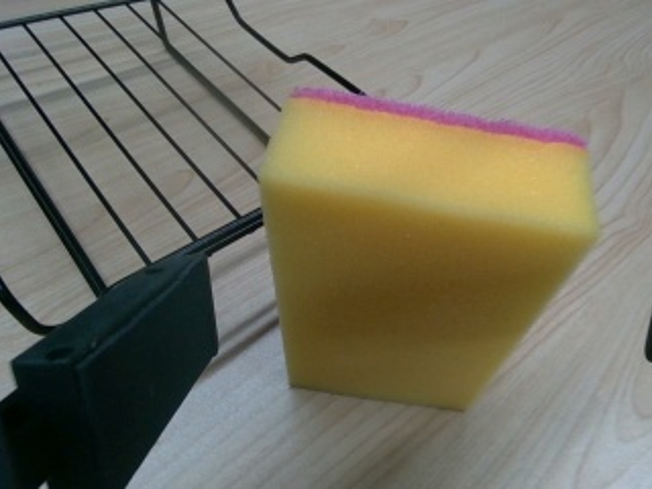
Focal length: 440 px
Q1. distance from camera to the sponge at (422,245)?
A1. It's 94 millimetres away.

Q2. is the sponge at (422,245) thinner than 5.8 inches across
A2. Yes

